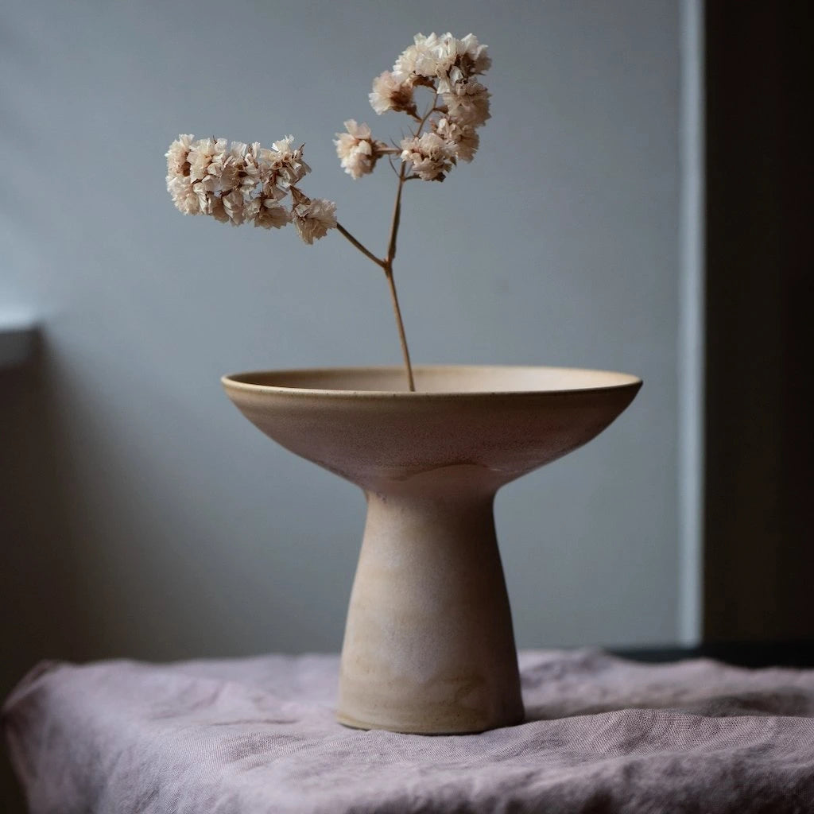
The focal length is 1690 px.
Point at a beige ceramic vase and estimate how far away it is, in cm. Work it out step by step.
Pixel: (431, 519)
Edges: (428, 731), (434, 366)
Apparent size = sqrt((434 - 428)**2 + (731 - 366)**2) = 365 px
Actual size ~ 10.5 cm
Distance from the camera = focal length * actual size / apparent size = 1690 * 10.5 / 365 = 48.6 cm
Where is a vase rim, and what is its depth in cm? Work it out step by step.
Pixel: (432, 377)
Edges: (221, 380), (641, 380)
Apparent size = 641 - 221 = 420 px
Actual size ~ 13.4 cm
Distance from the camera = focal length * actual size / apparent size = 1690 * 13.4 / 420 = 53.9 cm
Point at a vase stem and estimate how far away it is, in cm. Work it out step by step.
Pixel: (429, 621)
Edges: (429, 496), (431, 732)
Apparent size = sqrt((431 - 429)**2 + (732 - 496)**2) = 236 px
Actual size ~ 6.9 cm
Distance from the camera = focal length * actual size / apparent size = 1690 * 6.9 / 236 = 49.4 cm
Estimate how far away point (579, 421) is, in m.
0.473
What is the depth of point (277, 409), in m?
0.470
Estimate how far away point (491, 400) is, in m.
0.453
